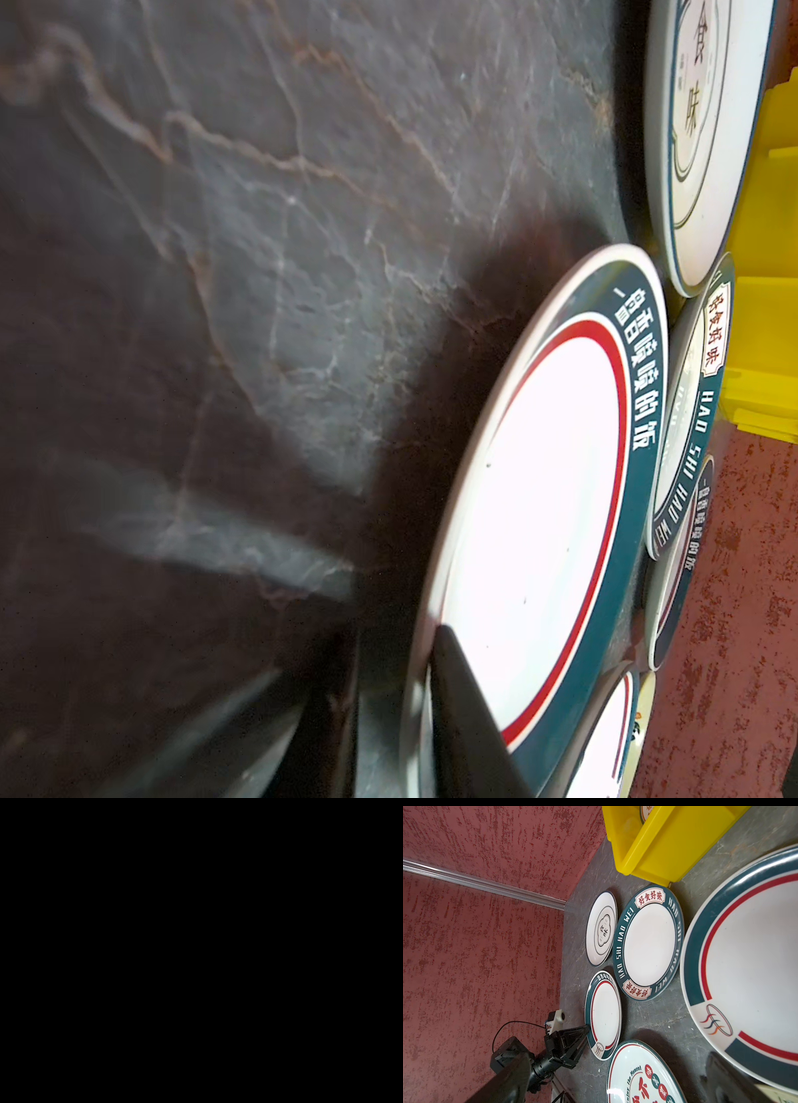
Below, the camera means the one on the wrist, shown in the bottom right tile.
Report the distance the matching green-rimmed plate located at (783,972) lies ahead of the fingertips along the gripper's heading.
68 mm

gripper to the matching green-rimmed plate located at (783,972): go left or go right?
right

